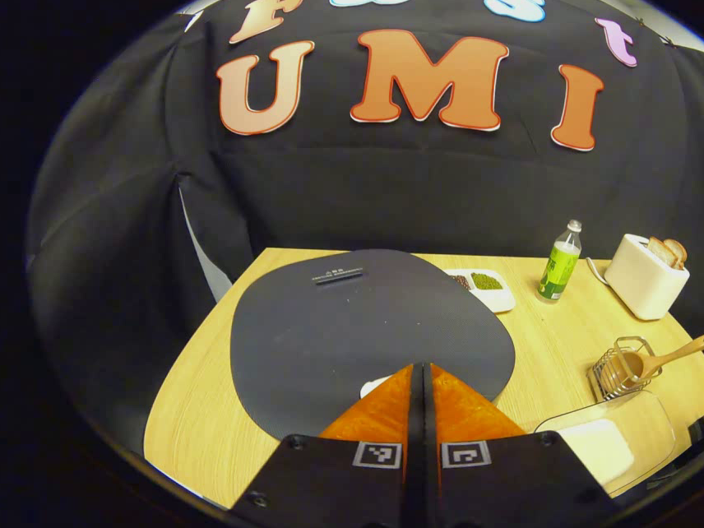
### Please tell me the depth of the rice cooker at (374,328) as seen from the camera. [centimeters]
20.9 cm

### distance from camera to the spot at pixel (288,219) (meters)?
0.772 m

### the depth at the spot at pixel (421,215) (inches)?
25.0 in

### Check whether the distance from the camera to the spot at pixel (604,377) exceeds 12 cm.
yes

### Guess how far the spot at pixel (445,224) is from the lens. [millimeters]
630 mm

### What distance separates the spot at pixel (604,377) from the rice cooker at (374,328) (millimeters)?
375 mm

